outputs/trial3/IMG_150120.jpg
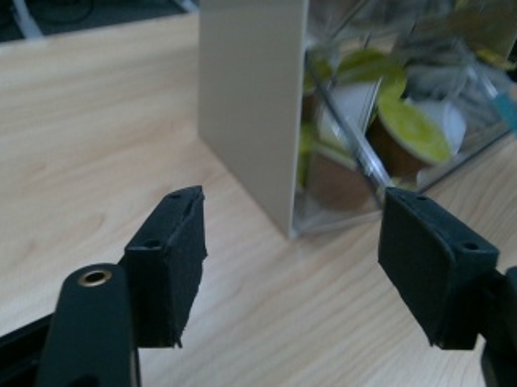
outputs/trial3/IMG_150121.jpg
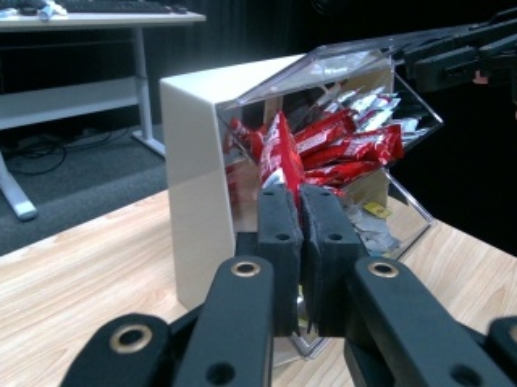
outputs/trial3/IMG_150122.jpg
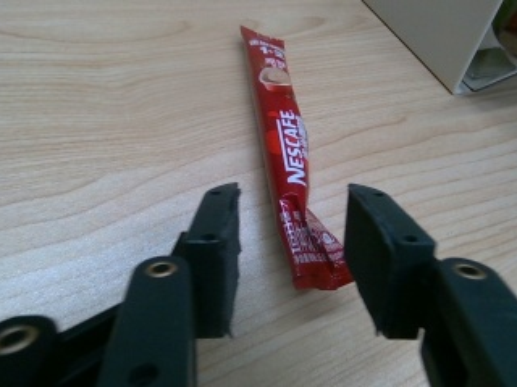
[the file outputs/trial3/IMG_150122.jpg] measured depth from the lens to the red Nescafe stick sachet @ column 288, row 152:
5.2 inches
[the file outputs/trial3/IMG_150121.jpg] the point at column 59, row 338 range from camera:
13.7 inches
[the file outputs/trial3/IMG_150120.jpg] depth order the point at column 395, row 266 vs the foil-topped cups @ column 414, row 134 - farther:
the foil-topped cups @ column 414, row 134
